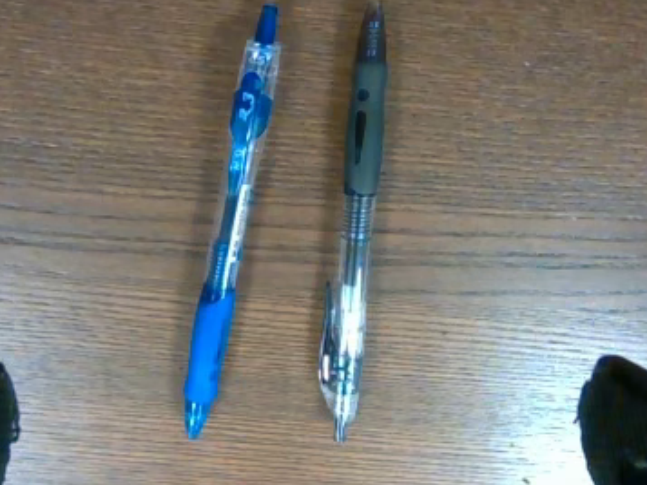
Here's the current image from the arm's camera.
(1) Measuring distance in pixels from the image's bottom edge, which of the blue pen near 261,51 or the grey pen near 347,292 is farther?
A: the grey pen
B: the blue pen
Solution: B
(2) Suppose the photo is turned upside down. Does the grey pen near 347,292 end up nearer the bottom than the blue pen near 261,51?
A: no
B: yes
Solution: A
